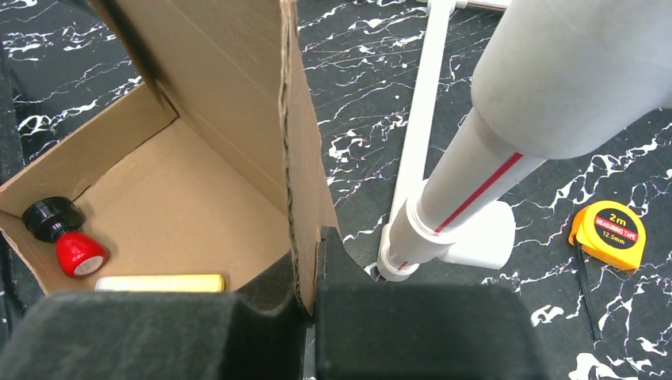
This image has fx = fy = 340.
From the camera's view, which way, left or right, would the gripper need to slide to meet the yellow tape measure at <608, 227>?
right
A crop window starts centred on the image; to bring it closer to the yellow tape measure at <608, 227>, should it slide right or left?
right
